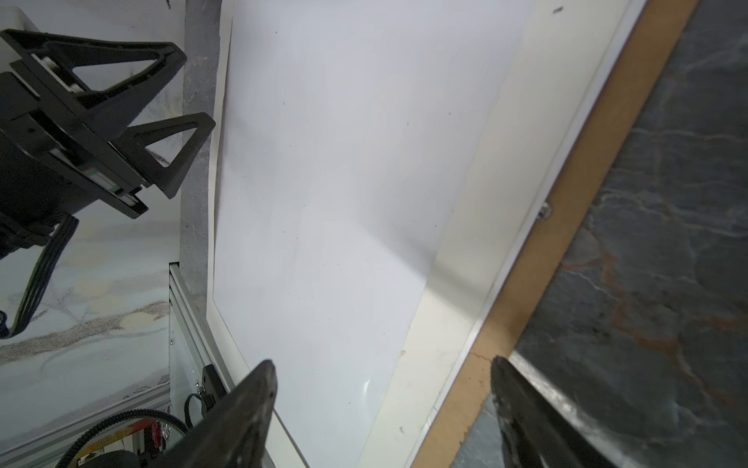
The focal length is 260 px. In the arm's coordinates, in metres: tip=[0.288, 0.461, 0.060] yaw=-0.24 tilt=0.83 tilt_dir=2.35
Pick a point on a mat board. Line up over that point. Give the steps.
Mat board: pixel (465, 284)
Spot straight below the gripper: (439, 333)
Gap right in the picture ≈ 0.013 m
Gap up in the picture ≈ 0.025 m
Picture right, in the arm's axes = (cos(yaw), sin(yaw)) = (cos(-0.24), sin(-0.24)) = (0.971, -0.238)
Picture up, in the arm's axes = (-sin(yaw), cos(yaw)) = (0.238, 0.971)
Move = gap right · picture right + gap up · picture up = 0.013 · (0.971, -0.238) + 0.025 · (0.238, 0.971) = (0.019, 0.021) m
Target = tip + move = (0.288, 0.461) + (0.019, 0.021) = (0.307, 0.482) m
Length of the move = √(0.019² + 0.021²) = 0.028 m
Lined up to begin with (within 0.02 m)? 0.028 ≥ 0.02, so no
